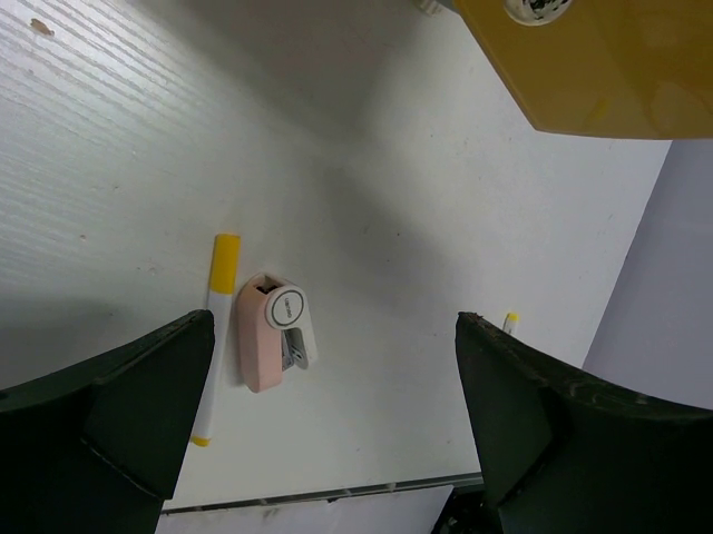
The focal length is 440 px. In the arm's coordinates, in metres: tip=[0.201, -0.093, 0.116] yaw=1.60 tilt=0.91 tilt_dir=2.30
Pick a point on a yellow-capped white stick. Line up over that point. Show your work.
Yellow-capped white stick: pixel (226, 250)
Going straight down, the gripper lands at: (190, 251)
Offset right in the picture ≈ 0.017 m
Offset up in the picture ≈ -0.002 m
Picture right, in the arm's axes = (cos(yaw), sin(yaw)) = (cos(1.60), sin(1.60)) = (-0.029, 1.000)
Picture up, in the arm's axes = (-sin(yaw), cos(yaw)) = (-1.000, -0.029)
Move = offset right × picture right + offset up × picture up = 0.017 × (-0.029, 1.000) + (-0.002) × (-1.000, -0.029) = (0.002, 0.017) m
Target = tip + move = (0.201, -0.093) + (0.002, 0.017) = (0.203, -0.076) m
Distance to move = √(0.002² + 0.017²) = 0.017 m
Lined up before the move (within 0.02 m)? 0.017 < 0.02, so yes
